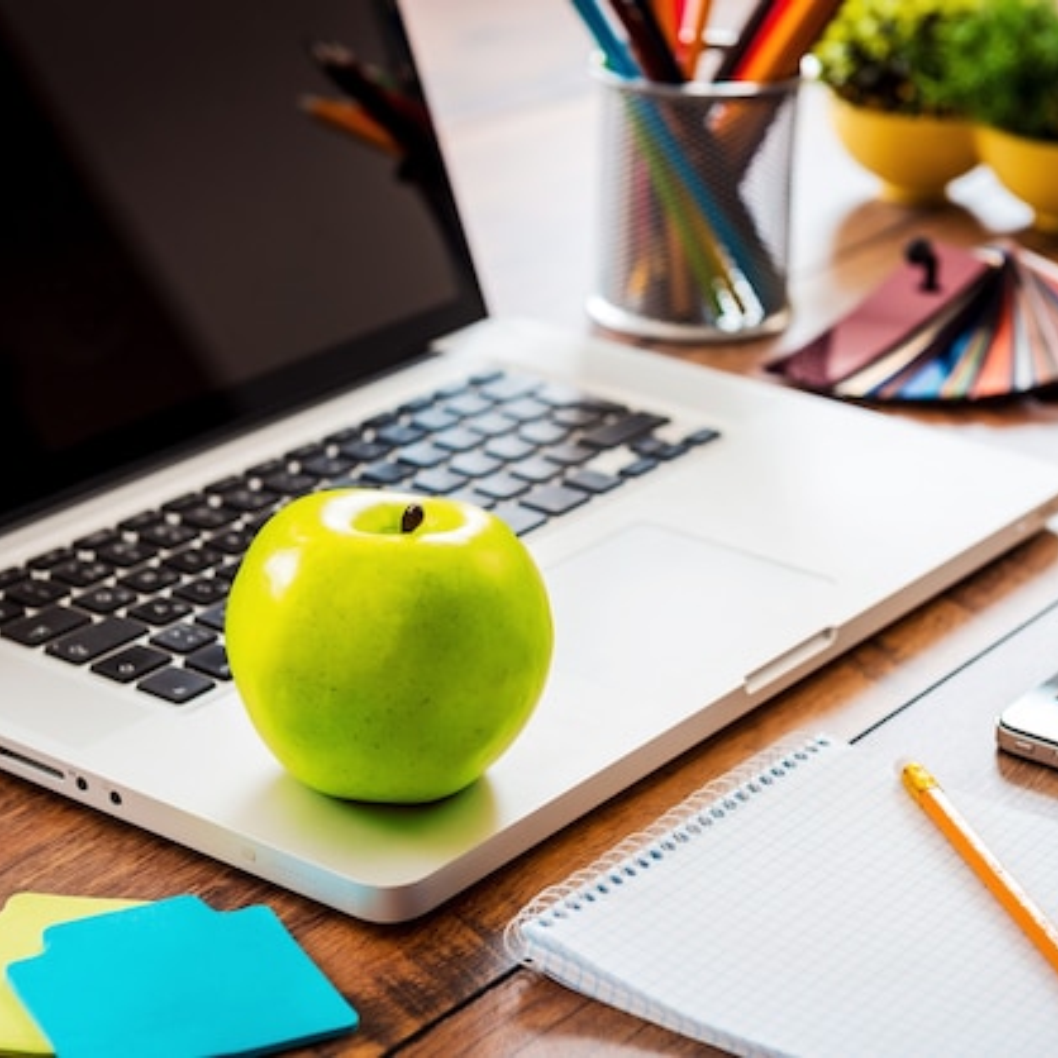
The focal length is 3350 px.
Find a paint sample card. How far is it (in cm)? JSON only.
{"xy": [983, 330], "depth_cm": 114.6}
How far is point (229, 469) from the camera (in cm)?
100.7
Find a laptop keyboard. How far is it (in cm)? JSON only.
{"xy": [203, 532], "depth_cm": 96.6}
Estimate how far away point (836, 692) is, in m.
0.930
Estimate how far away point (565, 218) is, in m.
1.290
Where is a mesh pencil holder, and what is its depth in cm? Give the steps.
Position in the image: (694, 208)
Opposite edges: (689, 340), (699, 82)
Apparent size = √((699 - 689)² + (340 - 82)²) = 258 px
Physical size ≈ 9.0 cm
Distance = focal length × physical size / apparent size = 3350 × 9.0 / 258 = 116.9 cm
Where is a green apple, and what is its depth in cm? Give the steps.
Position in the image: (388, 641)
Opposite edges: (231, 588), (540, 692)
Apparent size = √((540 - 231)² + (692 - 588)²) = 326 px
Physical size ≈ 8.0 cm
Distance = focal length × physical size / apparent size = 3350 × 8.0 / 326 = 82.2 cm
